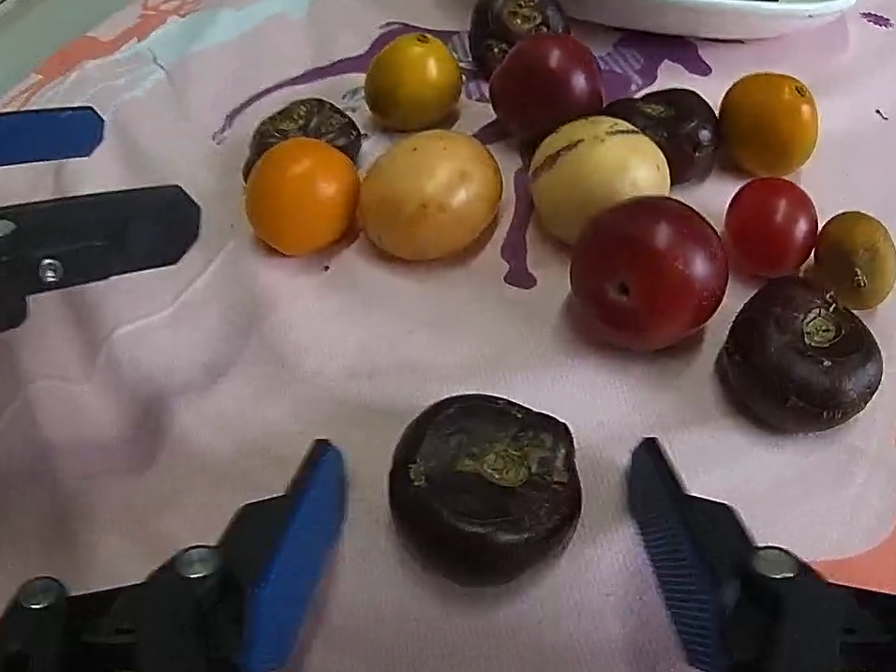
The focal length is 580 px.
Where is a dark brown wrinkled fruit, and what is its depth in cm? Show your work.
Pixel: (483, 486)
Edge pixels: (391, 504), (577, 473)
Size in pixels = √((577 - 391)² + (504 - 473)²) = 189 px
Real size ≈ 3.7 cm
Distance = focal length · real size / size in pixels = 580 · 3.7 / 189 = 11.4 cm
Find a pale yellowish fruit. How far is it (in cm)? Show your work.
Pixel: (591, 165)
Edge pixels: (534, 202), (652, 140)
Size in pixels = √((652 - 534)² + (202 - 140)²) = 133 px
Real size ≈ 3.8 cm
Distance = focal length · real size / size in pixels = 580 · 3.8 / 133 = 16.6 cm
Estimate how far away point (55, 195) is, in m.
0.217
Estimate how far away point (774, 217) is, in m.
0.149
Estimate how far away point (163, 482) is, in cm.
12.7
